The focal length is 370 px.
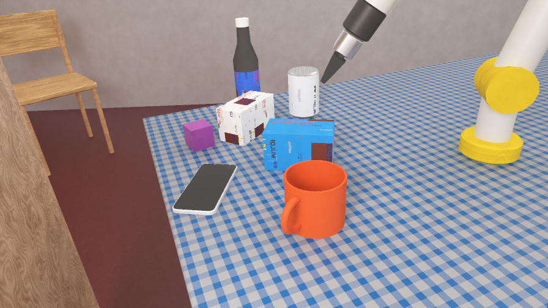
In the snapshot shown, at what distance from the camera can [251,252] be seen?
1.627 ft

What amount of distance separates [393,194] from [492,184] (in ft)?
0.546

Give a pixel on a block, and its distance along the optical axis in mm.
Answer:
(199, 135), 760 mm

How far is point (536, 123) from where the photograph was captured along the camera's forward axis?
2.635ft

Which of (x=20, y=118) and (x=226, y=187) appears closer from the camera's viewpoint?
(x=226, y=187)

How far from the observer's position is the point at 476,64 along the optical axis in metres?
1.235

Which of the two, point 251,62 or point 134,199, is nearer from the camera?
point 251,62

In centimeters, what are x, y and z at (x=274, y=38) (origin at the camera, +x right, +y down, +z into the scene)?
(0.2, -89.1, 285.6)

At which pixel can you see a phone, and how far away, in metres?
(205,189), 0.623 metres

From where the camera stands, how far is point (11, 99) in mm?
803

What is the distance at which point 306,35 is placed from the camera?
2.836 m

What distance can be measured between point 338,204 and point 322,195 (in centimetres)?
3.4

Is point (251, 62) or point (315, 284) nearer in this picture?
point (315, 284)

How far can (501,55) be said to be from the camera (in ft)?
2.023

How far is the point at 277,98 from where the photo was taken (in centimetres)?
103.7

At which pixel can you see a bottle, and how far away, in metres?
[245,60], 0.855 metres

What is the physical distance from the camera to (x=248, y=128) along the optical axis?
2.565 feet

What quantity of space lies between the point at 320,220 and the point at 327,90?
0.651 m

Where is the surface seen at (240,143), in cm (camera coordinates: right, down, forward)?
(-7.2, -2.1, 78.2)

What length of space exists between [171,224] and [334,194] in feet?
0.824

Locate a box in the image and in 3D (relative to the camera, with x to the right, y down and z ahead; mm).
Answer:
(297, 142), at (41, -21, 647)
